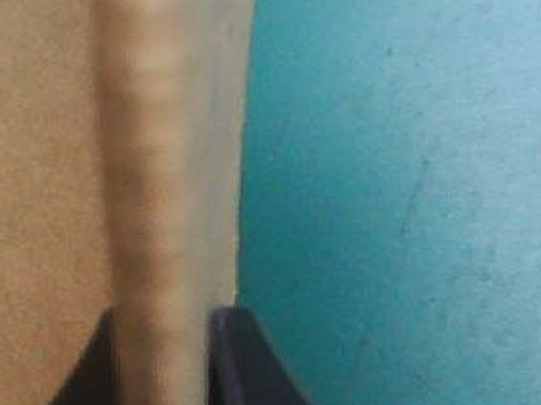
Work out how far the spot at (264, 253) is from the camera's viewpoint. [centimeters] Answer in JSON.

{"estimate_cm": 31.5}

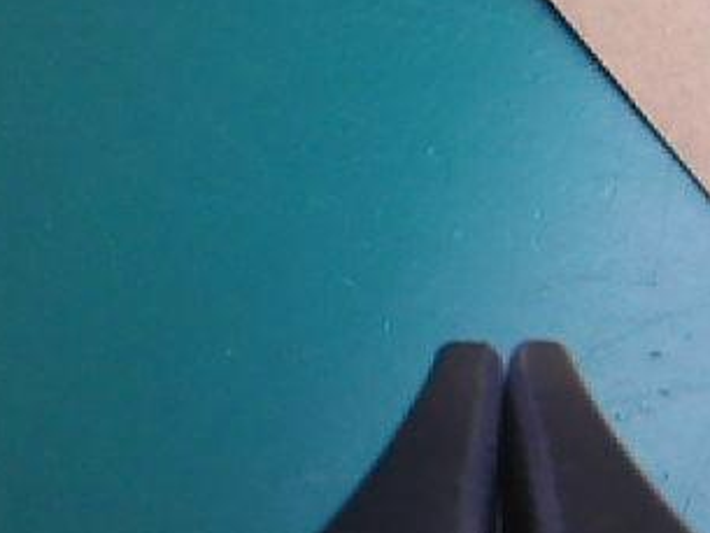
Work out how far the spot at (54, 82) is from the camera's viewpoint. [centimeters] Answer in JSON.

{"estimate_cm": 29.0}

